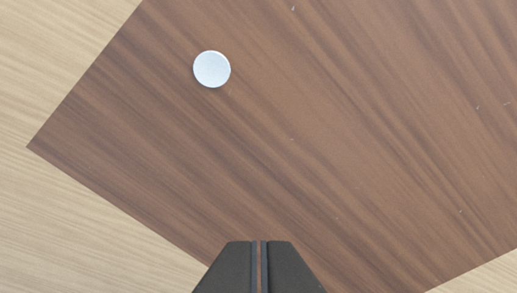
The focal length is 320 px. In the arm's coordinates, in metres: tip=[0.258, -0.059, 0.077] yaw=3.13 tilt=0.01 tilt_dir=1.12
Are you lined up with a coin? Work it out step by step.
Coin: pixel (211, 68)
Spot straight below the gripper: (259, 120)
Gap right in the picture ~ -0.024 m
Gap up in the picture ~ 0.031 m
Picture right, in the arm's axes = (cos(yaw), sin(yaw)) = (cos(3.13), sin(3.13)) = (-1.000, 0.012)
Picture up, in the arm's axes = (-sin(yaw), cos(yaw)) = (-0.012, -1.000)
Move = gap right * picture right + gap up * picture up = -0.024 * (-1.000, 0.012) + 0.031 * (-0.012, -1.000) = (0.024, -0.031) m
Target = tip + move = (0.258, -0.059) + (0.024, -0.031) = (0.282, -0.090) m
Distance to move = sqrt(0.024**2 + (-0.031)**2) = 0.039 m
Lined up (within 0.02 m)? 0.039 >= 0.02, so no
